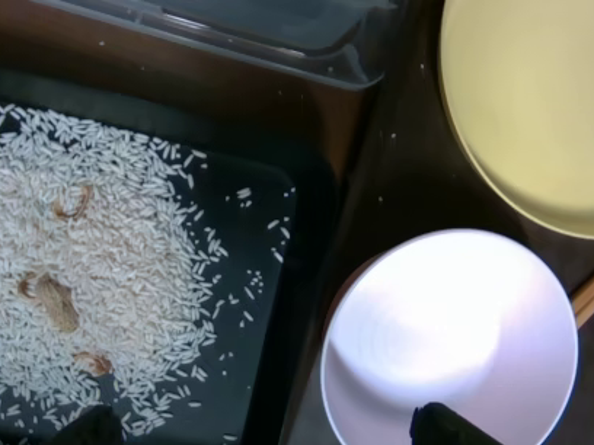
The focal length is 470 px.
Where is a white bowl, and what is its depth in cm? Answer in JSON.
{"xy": [453, 332], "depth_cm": 25.1}
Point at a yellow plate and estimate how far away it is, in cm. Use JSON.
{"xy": [585, 79], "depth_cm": 24.3}
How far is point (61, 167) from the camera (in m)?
0.218
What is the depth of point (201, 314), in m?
0.236
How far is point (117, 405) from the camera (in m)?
0.236
